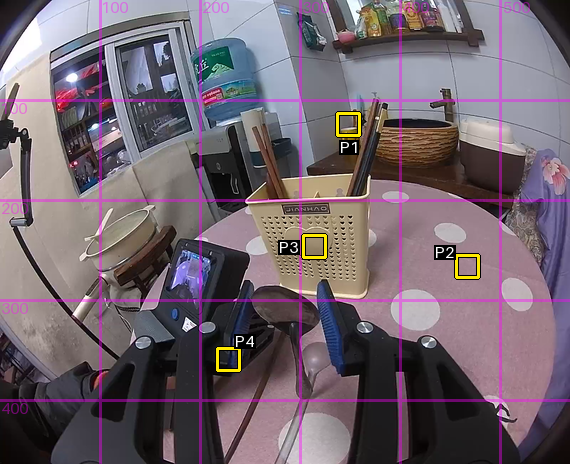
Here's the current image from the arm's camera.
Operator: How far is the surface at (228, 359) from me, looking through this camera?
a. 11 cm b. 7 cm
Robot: b
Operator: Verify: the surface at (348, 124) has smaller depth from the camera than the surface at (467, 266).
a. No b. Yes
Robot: a
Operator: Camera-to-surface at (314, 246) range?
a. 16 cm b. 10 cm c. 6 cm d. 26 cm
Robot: d
